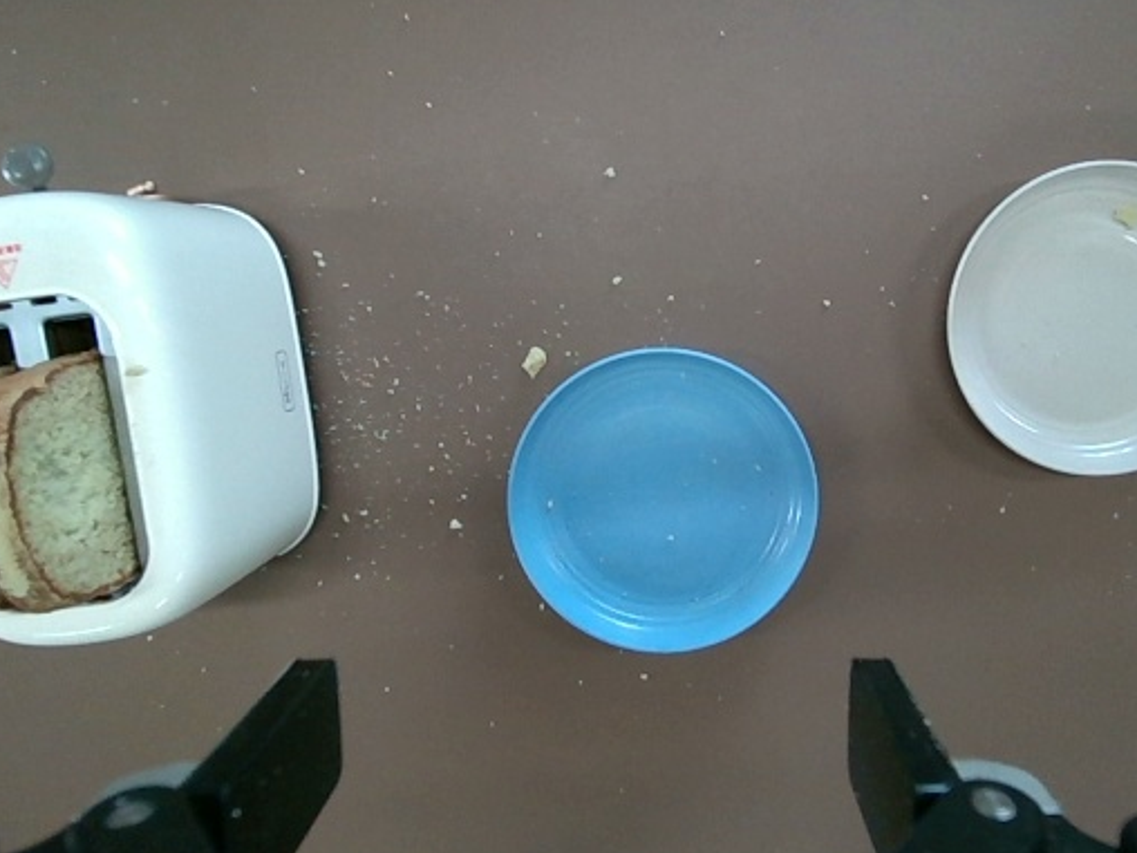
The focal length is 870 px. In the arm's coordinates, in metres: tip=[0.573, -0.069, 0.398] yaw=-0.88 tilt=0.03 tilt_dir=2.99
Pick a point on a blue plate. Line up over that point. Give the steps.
Blue plate: pixel (661, 473)
Spot straight below the gripper: (651, 380)
Error right in the picture ≈ 0.006 m
Error up in the picture ≈ -0.062 m
Picture right, in the arm's axes = (cos(yaw), sin(yaw)) = (cos(-0.88), sin(-0.88)) = (0.637, -0.771)
Picture up, in the arm's axes = (-sin(yaw), cos(yaw)) = (0.771, 0.637)
Move = error right × picture right + error up × picture up = 0.006 × (0.637, -0.771) + (-0.062) × (0.771, 0.637) = (-0.044, -0.044) m
New position = tip + move = (0.573, -0.069) + (-0.044, -0.044) = (0.529, -0.113) m
Length of the move = √((-0.044)² + (-0.044)²) = 0.062 m
Lined up already (within 0.02 m)? 0.062 ≥ 0.02, so no
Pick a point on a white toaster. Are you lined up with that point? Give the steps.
White toaster: pixel (164, 285)
Spot straight below the gripper: (651, 380)
Error right in the picture ≈ -0.233 m
Error up in the picture ≈ 0.070 m
Picture right, in the arm's axes = (cos(yaw), sin(yaw)) = (cos(-0.88), sin(-0.88)) = (0.637, -0.771)
Picture up, in the arm's axes = (-sin(yaw), cos(yaw)) = (0.771, 0.637)
Move = error right × picture right + error up × picture up = -0.233 × (0.637, -0.771) + 0.070 × (0.771, 0.637) = (-0.094, 0.224) m
New position = tip + move = (0.573, -0.069) + (-0.094, 0.224) = (0.479, 0.155) m
Length of the move = √((-0.094)² + 0.224²) = 0.243 m
Lined up (within 0.02 m)? 0.243 ≥ 0.02, so no
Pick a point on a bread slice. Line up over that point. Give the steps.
Bread slice: pixel (41, 453)
Spot straight below the gripper: (651, 380)
Error right in the picture ≈ -0.256 m
Error up in the picture ≈ 0.000 m
Picture right, in the arm's axes = (cos(yaw), sin(yaw)) = (cos(-0.88), sin(-0.88)) = (0.637, -0.771)
Picture up, in the arm's axes = (-sin(yaw), cos(yaw)) = (0.771, 0.637)
Move = error right × picture right + error up × picture up = -0.256 × (0.637, -0.771) + 0.000 × (0.771, 0.637) = (-0.163, 0.197) m
New position = tip + move = (0.573, -0.069) + (-0.163, 0.197) = (0.410, 0.128) m
Length of the move = √((-0.163)² + 0.197²) = 0.256 m
Lined up already (within 0.02 m)? 0.256 ≥ 0.02, so no
